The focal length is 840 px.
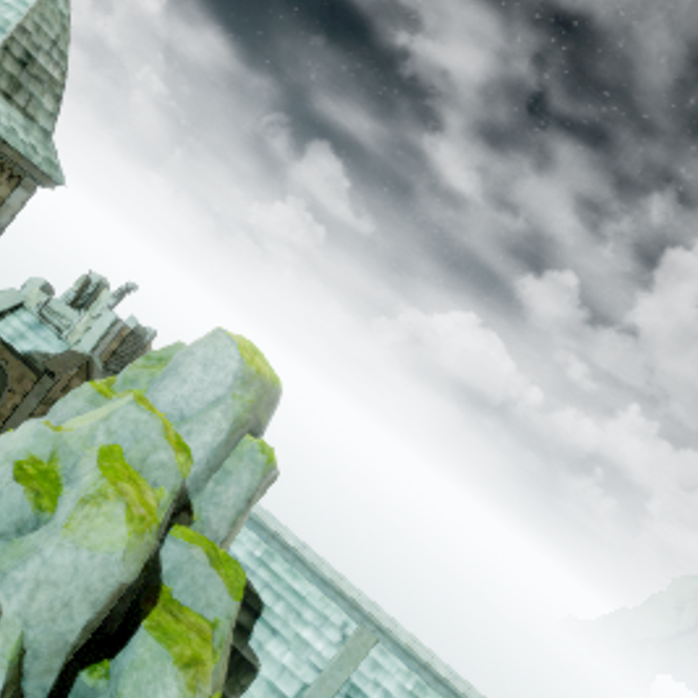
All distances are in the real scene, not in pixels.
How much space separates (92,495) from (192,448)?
402cm

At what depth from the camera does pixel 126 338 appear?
36.0 m

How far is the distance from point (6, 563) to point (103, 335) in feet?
74.4

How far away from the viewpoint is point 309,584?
26418 millimetres

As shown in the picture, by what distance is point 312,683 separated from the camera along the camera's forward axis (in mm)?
24217

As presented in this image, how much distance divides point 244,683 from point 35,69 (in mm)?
18610

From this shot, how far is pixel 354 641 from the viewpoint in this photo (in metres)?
25.5

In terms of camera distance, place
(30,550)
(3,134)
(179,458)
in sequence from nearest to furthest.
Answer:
1. (30,550)
2. (179,458)
3. (3,134)

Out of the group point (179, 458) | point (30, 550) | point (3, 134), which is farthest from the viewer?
point (3, 134)

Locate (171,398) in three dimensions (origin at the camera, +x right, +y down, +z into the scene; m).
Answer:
(-3.95, 1.03, 17.94)

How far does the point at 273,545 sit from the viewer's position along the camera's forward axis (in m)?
26.8

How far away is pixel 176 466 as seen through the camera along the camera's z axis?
1545cm

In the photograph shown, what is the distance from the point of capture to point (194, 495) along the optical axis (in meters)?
17.4

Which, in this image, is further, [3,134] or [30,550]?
[3,134]

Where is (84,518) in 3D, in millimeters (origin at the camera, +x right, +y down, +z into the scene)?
(-4268, 2669, 13114)

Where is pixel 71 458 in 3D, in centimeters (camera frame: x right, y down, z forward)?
(-508, 194, 1484)

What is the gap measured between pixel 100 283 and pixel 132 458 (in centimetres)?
2635

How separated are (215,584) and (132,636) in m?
1.91

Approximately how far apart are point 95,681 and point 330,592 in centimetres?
1333

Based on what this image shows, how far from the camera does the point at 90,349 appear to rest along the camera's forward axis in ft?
113

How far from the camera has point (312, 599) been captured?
26.1 meters

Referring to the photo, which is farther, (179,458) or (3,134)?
(3,134)
